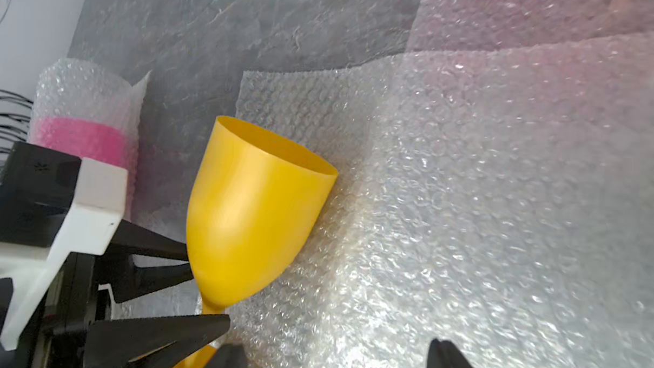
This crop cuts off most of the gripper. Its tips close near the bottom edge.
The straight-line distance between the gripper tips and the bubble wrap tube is 40 cm.
